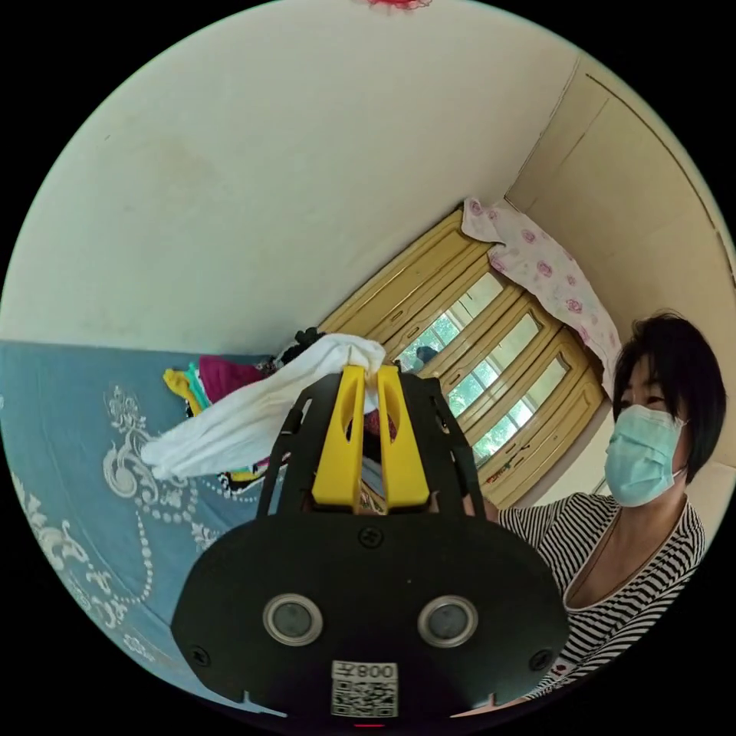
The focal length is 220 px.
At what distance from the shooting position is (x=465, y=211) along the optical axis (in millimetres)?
994

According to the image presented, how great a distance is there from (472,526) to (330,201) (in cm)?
74.2

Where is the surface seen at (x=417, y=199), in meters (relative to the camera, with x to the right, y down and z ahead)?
(0.210, -0.779, 0.758)

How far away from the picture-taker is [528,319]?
110.7 cm

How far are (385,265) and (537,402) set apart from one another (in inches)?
50.14

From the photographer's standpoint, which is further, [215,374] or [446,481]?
[215,374]

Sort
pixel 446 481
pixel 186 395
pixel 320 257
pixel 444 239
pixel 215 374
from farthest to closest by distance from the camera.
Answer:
pixel 444 239 → pixel 320 257 → pixel 215 374 → pixel 186 395 → pixel 446 481

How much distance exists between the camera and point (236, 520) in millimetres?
392

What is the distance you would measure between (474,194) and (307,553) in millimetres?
1696

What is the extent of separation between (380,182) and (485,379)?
110.7 cm

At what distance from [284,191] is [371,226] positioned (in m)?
0.45

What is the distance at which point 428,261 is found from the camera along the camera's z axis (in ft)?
3.44

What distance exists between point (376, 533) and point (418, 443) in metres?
0.04

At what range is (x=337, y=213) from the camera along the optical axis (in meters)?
0.58

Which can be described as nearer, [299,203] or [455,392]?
[299,203]

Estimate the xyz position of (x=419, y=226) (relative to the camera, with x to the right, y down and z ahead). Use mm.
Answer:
(265, -793, 975)

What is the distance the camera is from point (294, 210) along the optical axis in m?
0.46

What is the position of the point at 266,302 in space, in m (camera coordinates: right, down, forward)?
(-0.375, -0.263, 0.701)

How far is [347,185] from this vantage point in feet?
1.62

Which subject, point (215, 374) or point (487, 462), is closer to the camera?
point (215, 374)

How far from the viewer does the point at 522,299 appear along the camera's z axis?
108.1cm

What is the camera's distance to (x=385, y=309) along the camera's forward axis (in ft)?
3.56

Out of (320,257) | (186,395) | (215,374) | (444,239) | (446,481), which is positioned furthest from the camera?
(444,239)
